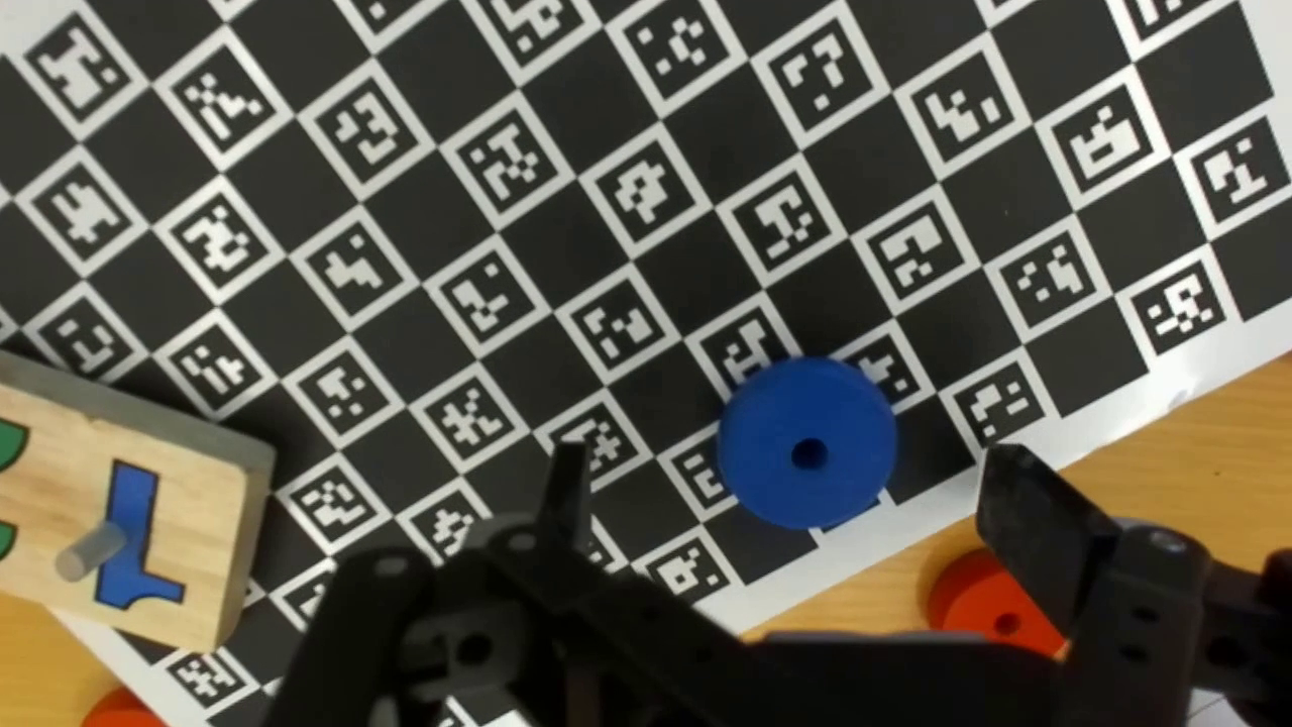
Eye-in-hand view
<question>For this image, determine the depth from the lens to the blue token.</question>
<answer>The distance from the camera to the blue token is 15.2 cm.</answer>
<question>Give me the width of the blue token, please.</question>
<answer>The width of the blue token is 3.8 cm.</answer>
